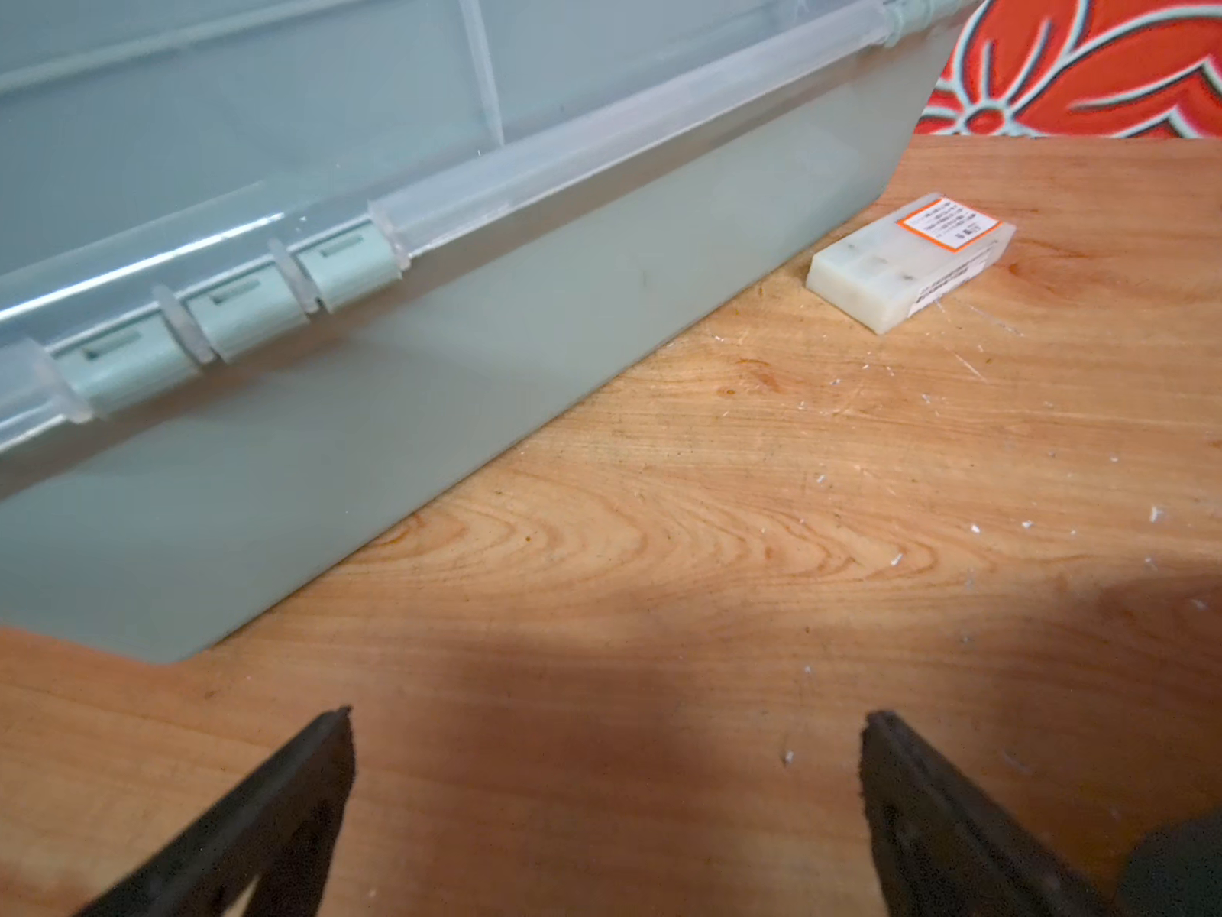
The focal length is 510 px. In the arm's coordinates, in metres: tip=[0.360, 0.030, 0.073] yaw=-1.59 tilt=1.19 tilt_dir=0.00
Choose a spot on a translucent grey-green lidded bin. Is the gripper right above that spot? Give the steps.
Translucent grey-green lidded bin: pixel (411, 380)
Going straight down, the gripper lands at: (606, 794)
Gap right in the image ~ -0.048 m
Gap up in the image ~ 0.077 m
Image right, in the arm's axes = (cos(yaw), sin(yaw)) = (cos(-1.59), sin(-1.59)) = (-0.019, -1.000)
Image up, in the arm's axes = (-sin(yaw), cos(yaw)) = (1.000, -0.019)
Move = gap right * image right + gap up * image up = -0.048 * (-0.019, -1.000) + 0.077 * (1.000, -0.019) = (0.078, 0.047) m
New position = tip + move = (0.360, 0.030) + (0.078, 0.047) = (0.438, 0.077) m
Length of the move = sqrt(0.078**2 + 0.047**2) = 0.091 m
Lined up (within 0.02 m)? 0.091 >= 0.02, so no
